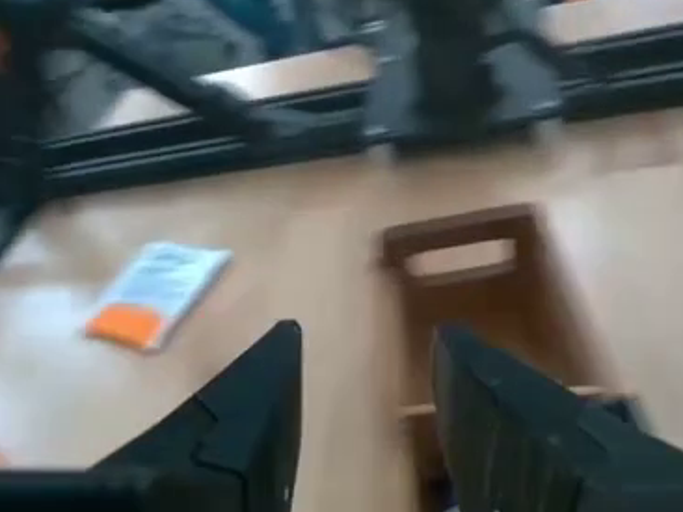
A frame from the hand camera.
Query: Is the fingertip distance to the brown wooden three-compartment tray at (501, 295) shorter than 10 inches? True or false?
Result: true
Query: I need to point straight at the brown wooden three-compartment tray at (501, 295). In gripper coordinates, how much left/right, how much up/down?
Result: 3.0 inches to the right and 2.1 inches down
